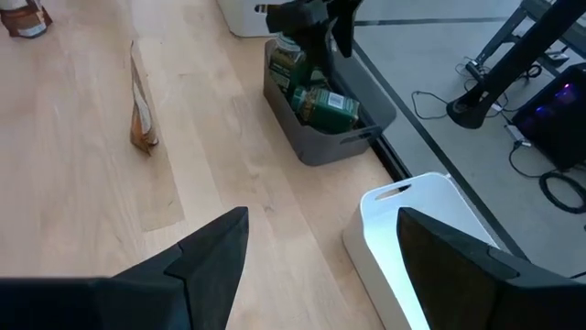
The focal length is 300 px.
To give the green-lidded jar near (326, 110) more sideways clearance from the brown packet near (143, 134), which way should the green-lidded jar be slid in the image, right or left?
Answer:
Right.
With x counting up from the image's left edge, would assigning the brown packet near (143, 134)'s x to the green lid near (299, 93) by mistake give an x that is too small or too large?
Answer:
Too small.
